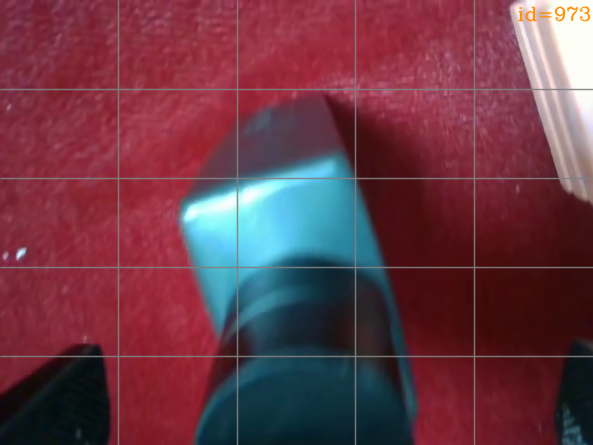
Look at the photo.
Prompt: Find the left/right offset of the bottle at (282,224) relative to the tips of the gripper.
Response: left: 1.0 centimetres

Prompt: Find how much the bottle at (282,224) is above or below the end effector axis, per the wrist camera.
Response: up: 3.6 centimetres

